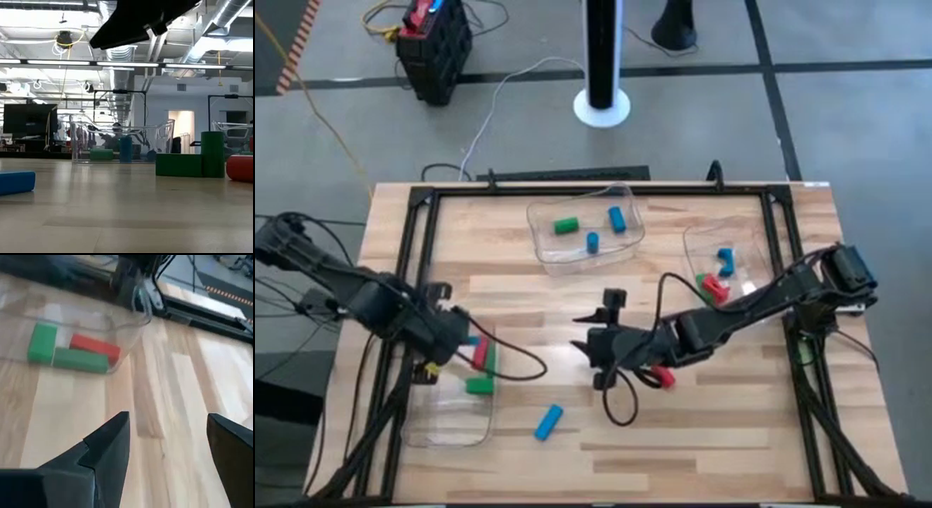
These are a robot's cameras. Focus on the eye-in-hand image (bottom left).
how far is the green block located at x=42, y=342 in front of gripper along the direction its pointing Projected onto the approach axis, the distance from the fingertips to the green block located at x=42, y=342 comes to 21.6 cm.
Is the green block located at x=42, y=342 sitting left or right of the fingertips? To reach the green block located at x=42, y=342, the hand has to go left.
